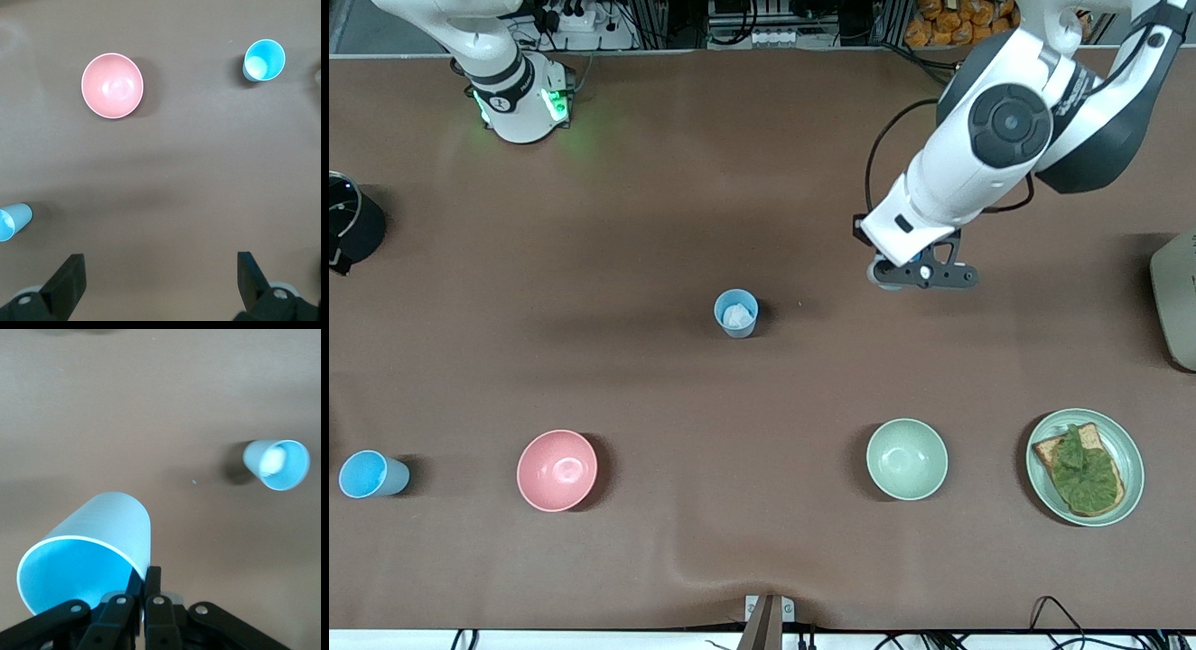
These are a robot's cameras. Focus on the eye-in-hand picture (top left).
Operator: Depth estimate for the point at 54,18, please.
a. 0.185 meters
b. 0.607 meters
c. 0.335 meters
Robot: b. 0.607 meters
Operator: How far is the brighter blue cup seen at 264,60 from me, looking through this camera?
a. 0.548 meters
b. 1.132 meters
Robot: a. 0.548 meters
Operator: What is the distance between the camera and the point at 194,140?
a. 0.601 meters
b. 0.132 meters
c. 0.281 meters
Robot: a. 0.601 meters
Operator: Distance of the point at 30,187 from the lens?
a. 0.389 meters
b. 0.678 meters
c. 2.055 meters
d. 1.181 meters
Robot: b. 0.678 meters
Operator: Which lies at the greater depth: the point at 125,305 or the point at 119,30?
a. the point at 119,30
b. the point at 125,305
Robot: b. the point at 125,305
